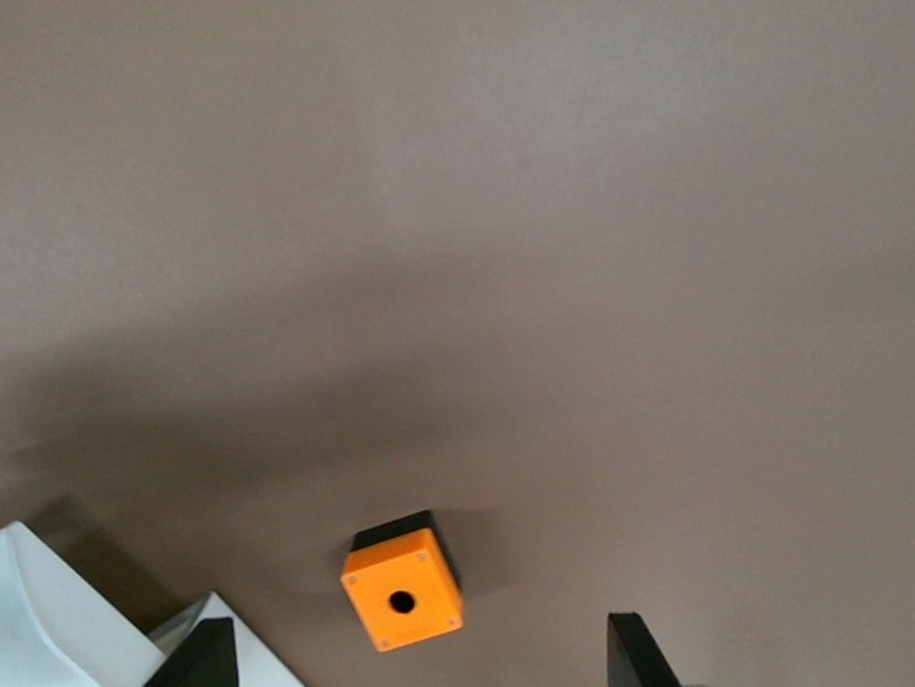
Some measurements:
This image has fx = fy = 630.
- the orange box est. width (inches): 3
